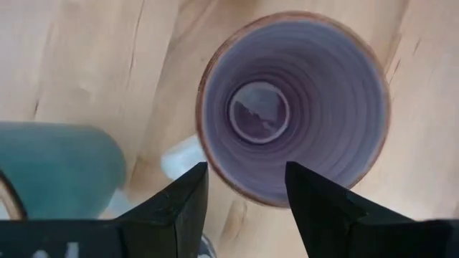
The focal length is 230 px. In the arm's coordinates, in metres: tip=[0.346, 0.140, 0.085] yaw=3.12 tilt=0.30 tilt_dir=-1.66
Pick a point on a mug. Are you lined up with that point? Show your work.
Mug: pixel (294, 104)
Where the gripper would land: (249, 167)
Gap right in the picture ≈ 0.042 m
Gap up in the picture ≈ 0.035 m
Picture right, in the arm's axes = (cos(yaw), sin(yaw)) = (cos(3.12), sin(3.12)) = (-1.000, 0.022)
Picture up, in the arm's axes = (-sin(yaw), cos(yaw)) = (-0.022, -1.000)
Move = gap right × picture right + gap up × picture up = 0.042 × (-1.000, 0.022) + 0.035 × (-0.022, -1.000) = (-0.043, -0.034) m
Target = tip + move = (0.346, 0.140) + (-0.043, -0.034) = (0.303, 0.106) m
Length of the move = √((-0.043)² + (-0.034)²) = 0.055 m
Lined up (within 0.02 m)? 0.055 ≥ 0.02, so no
